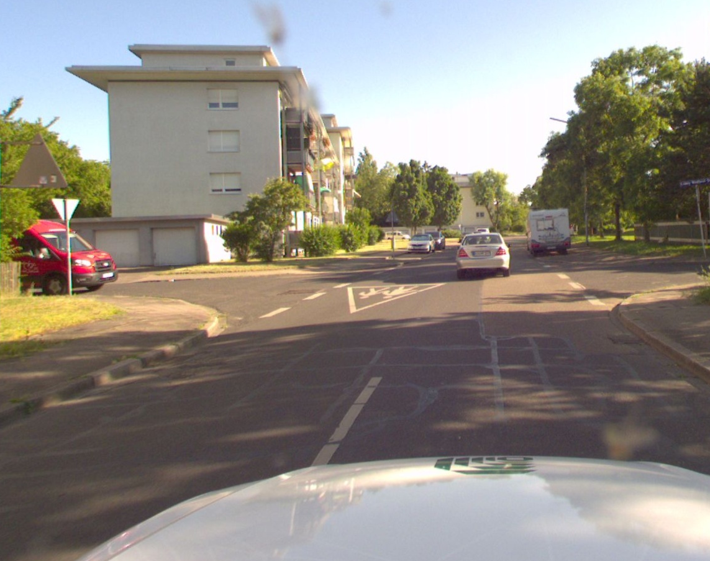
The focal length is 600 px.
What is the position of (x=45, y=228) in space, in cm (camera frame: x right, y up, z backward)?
(-953, 172, -2152)

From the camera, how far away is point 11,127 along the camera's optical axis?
58.1 ft

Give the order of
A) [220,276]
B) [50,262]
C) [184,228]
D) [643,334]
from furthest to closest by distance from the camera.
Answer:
[184,228], [220,276], [50,262], [643,334]

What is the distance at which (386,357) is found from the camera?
7694 mm

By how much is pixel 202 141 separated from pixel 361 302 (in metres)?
30.2

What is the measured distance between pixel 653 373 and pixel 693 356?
60 cm

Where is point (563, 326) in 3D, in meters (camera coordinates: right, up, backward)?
(3.42, -0.75, -9.45)

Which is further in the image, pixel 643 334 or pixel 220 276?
pixel 220 276

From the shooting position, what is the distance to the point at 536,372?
654 centimetres

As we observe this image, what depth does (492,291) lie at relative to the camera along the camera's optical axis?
14735mm

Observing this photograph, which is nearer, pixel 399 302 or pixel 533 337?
pixel 533 337

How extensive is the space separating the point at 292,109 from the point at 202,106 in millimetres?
5598

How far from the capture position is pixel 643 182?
1134 inches

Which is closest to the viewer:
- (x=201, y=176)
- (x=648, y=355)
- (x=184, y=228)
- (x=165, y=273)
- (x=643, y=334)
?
(x=648, y=355)

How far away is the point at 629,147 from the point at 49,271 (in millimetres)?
26060

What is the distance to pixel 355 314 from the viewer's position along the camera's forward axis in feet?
40.1

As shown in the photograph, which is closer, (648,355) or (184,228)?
(648,355)

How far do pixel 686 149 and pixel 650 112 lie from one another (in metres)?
4.40

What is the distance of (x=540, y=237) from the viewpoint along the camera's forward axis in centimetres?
3257

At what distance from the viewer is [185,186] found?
41.3 m

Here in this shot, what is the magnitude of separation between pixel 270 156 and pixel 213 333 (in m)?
31.1

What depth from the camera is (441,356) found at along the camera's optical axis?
752 centimetres

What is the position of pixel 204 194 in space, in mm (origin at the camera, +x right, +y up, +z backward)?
(-9259, 5593, -41264)
